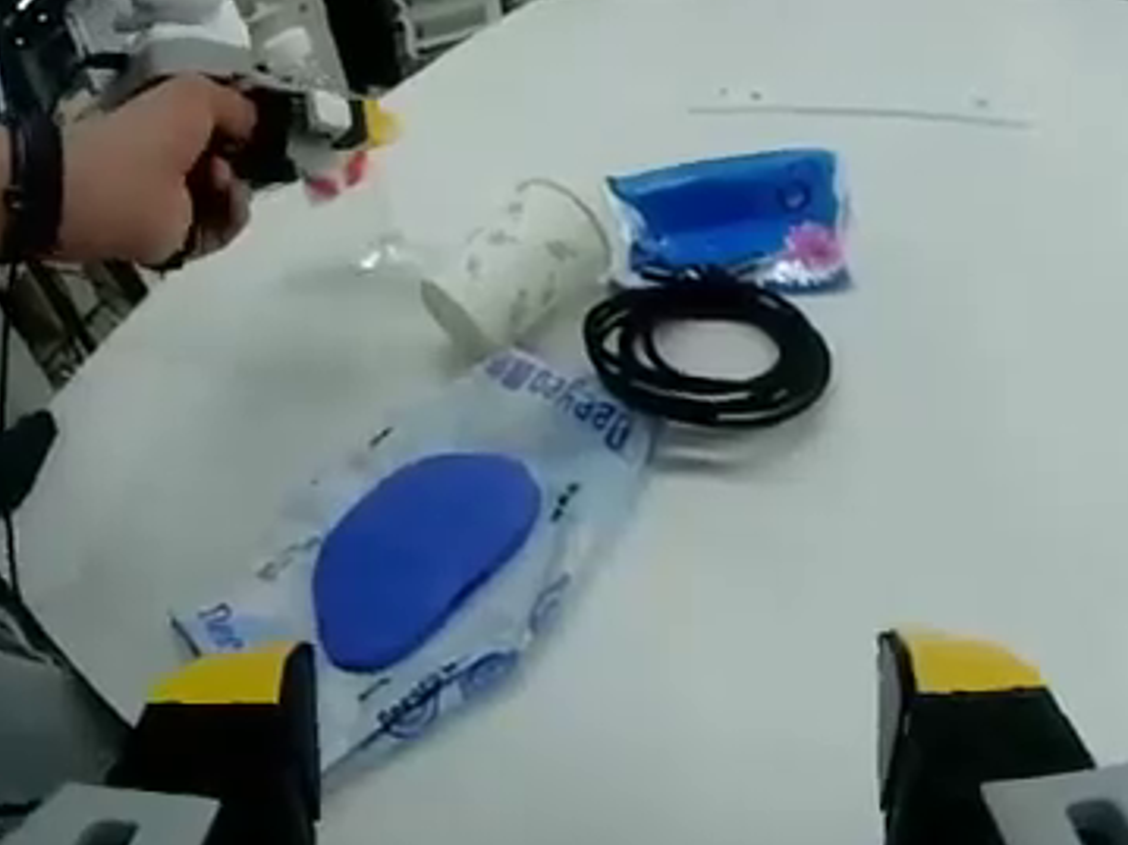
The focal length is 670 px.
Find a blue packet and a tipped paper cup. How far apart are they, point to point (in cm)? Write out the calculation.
Blue packet: pixel (733, 212), depth ≈ 35.4 cm
Tipped paper cup: pixel (520, 265), depth ≈ 31.8 cm
Offset across the image ≈ 11.8 cm
Depth offset = 35.4 − 31.8 = 3.6 cm
Distance = √(offset across the image² + depth offset²) = √(11.8² + 3.6²) = 12.3 cm
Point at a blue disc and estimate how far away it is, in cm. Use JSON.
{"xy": [419, 554], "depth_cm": 25.1}
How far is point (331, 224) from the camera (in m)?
0.53
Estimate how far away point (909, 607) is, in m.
0.20
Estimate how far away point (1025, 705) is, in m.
0.07
